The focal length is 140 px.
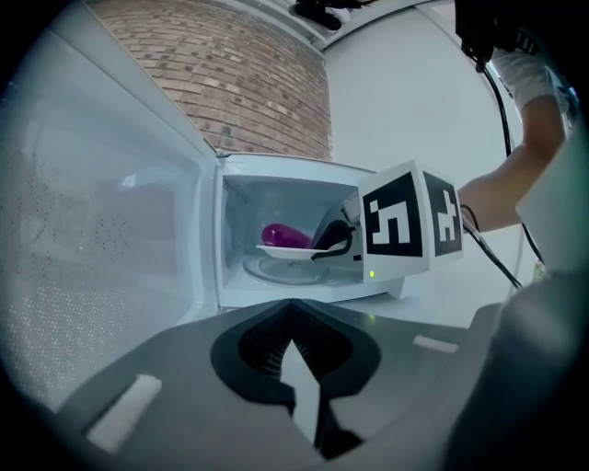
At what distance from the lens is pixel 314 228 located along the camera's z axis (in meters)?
0.46

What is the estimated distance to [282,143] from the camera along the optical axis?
617 millimetres

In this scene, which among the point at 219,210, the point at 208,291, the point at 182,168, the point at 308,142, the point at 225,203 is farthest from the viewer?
the point at 308,142

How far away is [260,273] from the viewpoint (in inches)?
9.92

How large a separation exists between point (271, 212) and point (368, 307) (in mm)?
369

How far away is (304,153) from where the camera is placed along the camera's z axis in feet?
2.33

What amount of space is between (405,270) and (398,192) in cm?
5.0

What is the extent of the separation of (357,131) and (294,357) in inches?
43.05

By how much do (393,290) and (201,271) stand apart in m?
0.33

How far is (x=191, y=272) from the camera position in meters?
0.13

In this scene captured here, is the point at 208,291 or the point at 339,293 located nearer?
the point at 208,291

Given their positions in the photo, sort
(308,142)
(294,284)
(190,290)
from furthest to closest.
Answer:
(308,142) > (294,284) > (190,290)

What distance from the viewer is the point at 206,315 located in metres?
0.15

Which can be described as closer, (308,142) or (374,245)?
(374,245)

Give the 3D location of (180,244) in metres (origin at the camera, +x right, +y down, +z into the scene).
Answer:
(-0.108, 0.010, 0.112)

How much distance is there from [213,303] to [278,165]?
217mm

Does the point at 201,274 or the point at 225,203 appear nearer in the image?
the point at 201,274

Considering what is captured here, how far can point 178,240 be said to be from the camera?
4.24 inches

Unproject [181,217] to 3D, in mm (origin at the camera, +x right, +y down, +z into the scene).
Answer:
(-106, -16, 111)

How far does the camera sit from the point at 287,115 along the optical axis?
0.61m

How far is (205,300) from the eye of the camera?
0.486 feet

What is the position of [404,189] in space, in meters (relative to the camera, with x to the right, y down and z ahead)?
(0.069, -0.028, 0.071)

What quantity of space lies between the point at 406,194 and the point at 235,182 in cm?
22.5
